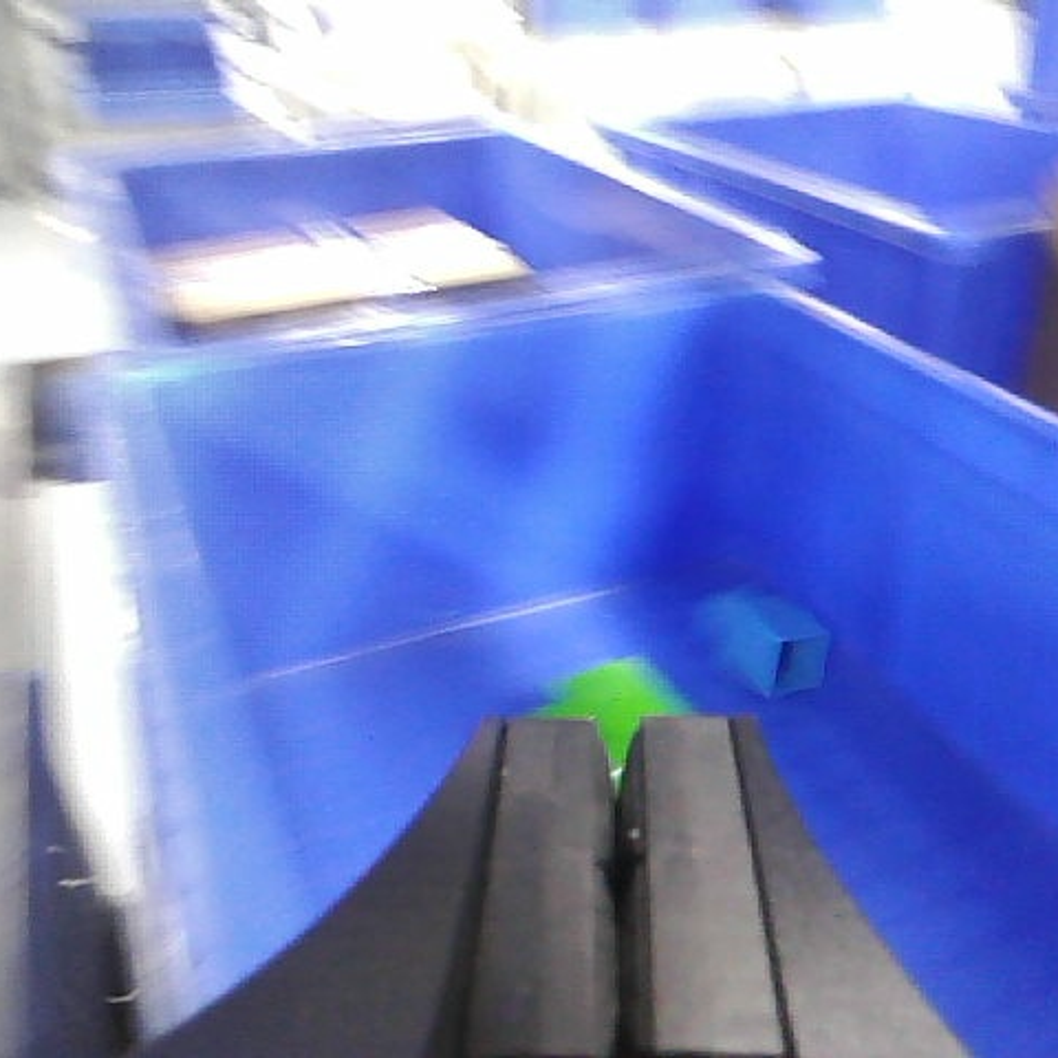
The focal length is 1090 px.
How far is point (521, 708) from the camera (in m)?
0.52
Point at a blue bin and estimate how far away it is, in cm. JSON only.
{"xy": [975, 554], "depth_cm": 44.4}
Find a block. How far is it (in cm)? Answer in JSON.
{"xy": [765, 640], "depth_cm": 50.8}
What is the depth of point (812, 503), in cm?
54.0
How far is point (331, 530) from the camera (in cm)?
49.1
